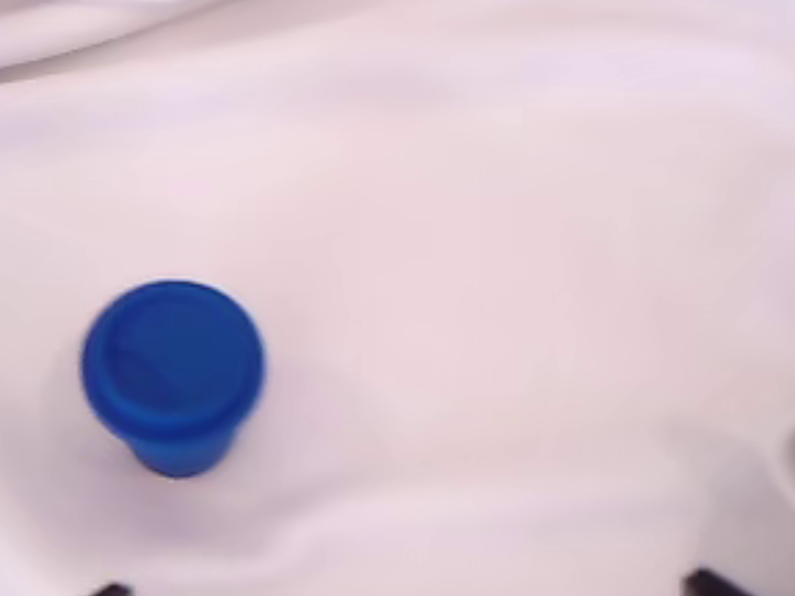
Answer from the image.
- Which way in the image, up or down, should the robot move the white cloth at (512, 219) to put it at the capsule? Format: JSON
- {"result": "down"}
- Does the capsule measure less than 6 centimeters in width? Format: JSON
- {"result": true}
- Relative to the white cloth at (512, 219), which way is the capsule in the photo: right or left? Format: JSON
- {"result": "left"}
